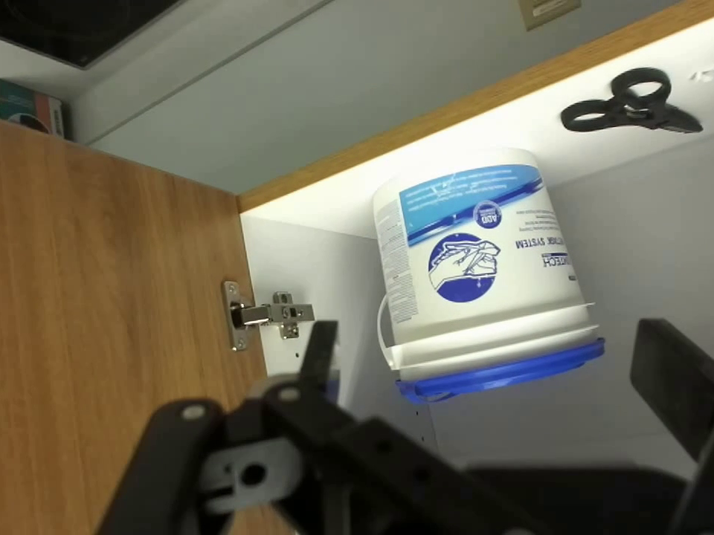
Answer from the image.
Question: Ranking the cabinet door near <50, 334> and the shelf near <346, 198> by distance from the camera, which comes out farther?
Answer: The shelf.

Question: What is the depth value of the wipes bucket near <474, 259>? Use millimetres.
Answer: It's roughly 433 millimetres from the lens.

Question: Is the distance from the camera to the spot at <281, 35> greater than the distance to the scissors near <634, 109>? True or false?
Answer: True

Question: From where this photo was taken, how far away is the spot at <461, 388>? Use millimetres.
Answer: Roughly 418 millimetres from the viewpoint.

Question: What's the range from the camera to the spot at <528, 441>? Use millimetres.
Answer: I'd estimate 635 millimetres.

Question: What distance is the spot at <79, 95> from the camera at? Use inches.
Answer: The depth is 47.1 inches.

